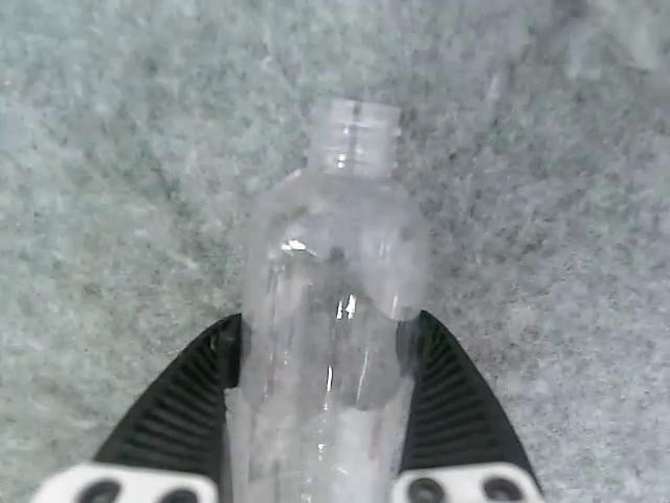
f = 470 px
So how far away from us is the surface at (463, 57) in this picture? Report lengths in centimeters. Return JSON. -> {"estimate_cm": 11.3}
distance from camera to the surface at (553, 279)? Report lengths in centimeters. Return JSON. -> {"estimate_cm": 13.4}
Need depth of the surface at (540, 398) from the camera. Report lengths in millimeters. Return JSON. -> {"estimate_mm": 148}
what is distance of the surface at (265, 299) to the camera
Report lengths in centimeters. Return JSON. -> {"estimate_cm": 12.1}
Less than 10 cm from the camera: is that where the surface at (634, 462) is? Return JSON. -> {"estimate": false}
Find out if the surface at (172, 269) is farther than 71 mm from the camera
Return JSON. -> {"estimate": true}
